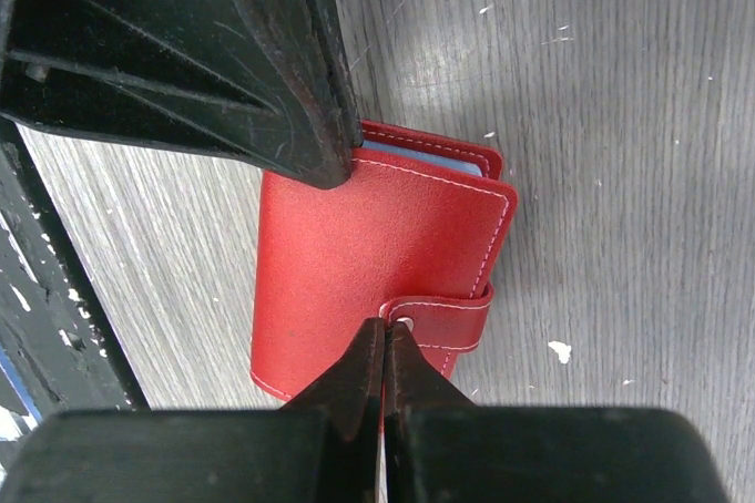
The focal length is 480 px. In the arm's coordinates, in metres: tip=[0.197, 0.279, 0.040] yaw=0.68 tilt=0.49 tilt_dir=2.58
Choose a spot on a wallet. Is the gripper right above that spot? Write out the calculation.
Wallet: pixel (379, 246)
Spot straight below the gripper: (397, 288)
Offset right in the picture ≈ -0.002 m
Offset up in the picture ≈ 0.025 m
Picture right, in the arm's axes = (cos(yaw), sin(yaw)) = (cos(0.68), sin(0.68)) = (0.778, 0.629)
Picture up, in the arm's axes = (-sin(yaw), cos(yaw)) = (-0.629, 0.778)
Move = offset right × picture right + offset up × picture up = -0.002 × (0.778, 0.629) + 0.025 × (-0.629, 0.778) = (-0.017, 0.018) m
Goal = tip + move = (0.197, 0.279) + (-0.017, 0.018) = (0.180, 0.297) m
Length of the move = √((-0.017)² + 0.018²) = 0.025 m
Lined up (within 0.02 m)? 0.025 ≥ 0.02, so no
